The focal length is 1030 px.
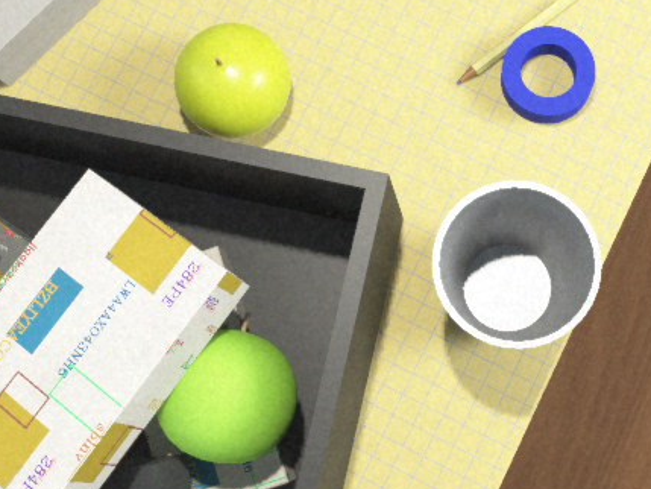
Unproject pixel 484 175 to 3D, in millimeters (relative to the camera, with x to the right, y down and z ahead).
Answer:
(92, -40, 591)

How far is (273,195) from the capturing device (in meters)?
0.561

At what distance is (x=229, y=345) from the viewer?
505mm

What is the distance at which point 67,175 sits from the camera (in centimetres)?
62.1

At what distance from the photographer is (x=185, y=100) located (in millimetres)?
571

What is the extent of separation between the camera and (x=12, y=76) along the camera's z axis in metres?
0.631

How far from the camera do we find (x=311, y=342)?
587 millimetres

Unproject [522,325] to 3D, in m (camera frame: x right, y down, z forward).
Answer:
(0.110, 0.045, 0.572)

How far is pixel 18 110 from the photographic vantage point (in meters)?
0.505

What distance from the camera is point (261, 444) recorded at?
504mm

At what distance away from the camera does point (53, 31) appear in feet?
2.053
